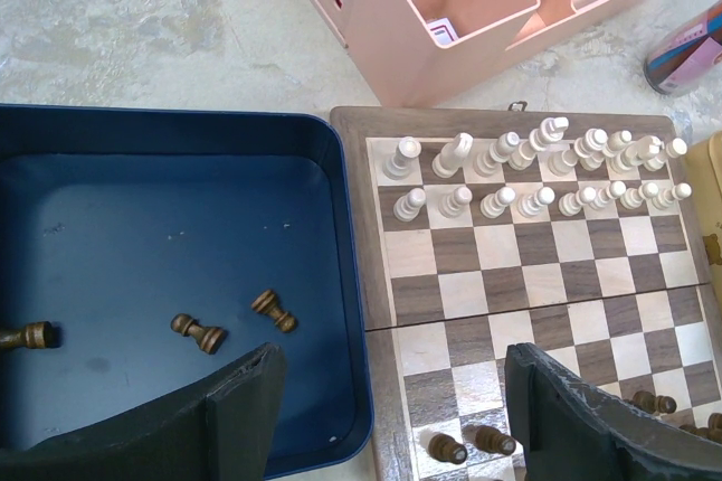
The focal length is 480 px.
Operator: is the dark blue tray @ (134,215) left of the jaws
Robot: Yep.
Operator: Check whether the chessboard @ (585,284) lies right of the TCP.
Robot: Yep.
Operator: How far in front of the end effector tip, along its axis, is the dark blue tray?
Robot: 0.126 metres.
Operator: From the camera, how far is the chessboard @ (585,284)?
Robot: 0.338 metres.
